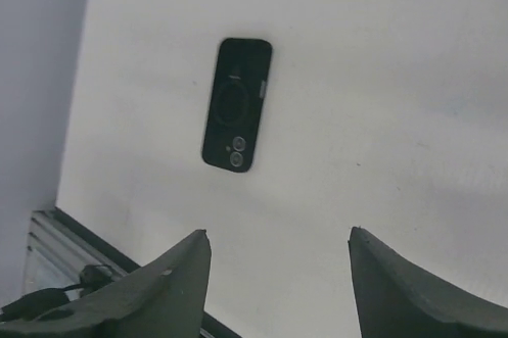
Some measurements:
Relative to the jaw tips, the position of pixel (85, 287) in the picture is lower.
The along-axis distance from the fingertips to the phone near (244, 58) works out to 315 mm.
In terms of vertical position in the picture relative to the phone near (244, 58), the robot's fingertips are further down.
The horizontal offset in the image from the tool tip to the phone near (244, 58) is 42 mm to the left.
